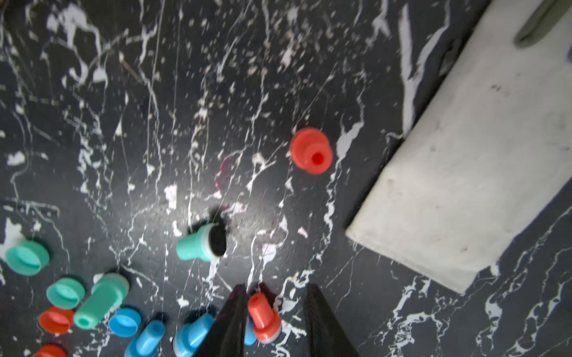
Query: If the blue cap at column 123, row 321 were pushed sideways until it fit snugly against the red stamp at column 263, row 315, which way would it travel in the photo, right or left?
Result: Right.
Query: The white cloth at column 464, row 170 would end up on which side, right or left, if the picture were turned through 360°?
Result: Right.
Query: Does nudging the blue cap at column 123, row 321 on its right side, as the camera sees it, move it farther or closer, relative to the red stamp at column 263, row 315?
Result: Farther.
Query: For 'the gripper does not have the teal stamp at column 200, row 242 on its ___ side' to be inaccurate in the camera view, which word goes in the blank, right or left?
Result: Left.
